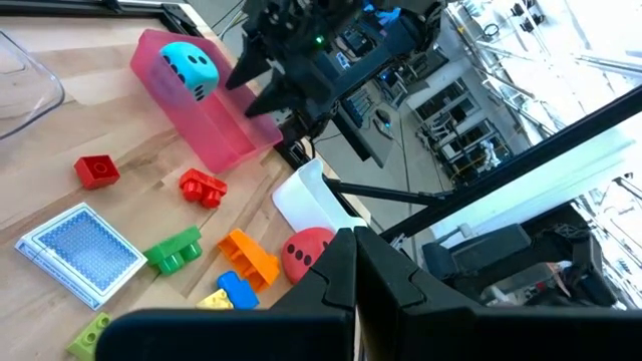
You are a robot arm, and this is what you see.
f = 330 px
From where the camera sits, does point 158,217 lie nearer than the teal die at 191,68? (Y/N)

Y.

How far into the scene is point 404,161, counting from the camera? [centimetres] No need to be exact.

453 cm.

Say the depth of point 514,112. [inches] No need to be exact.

Approximately 187 in.

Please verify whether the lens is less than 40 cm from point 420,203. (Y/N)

N.

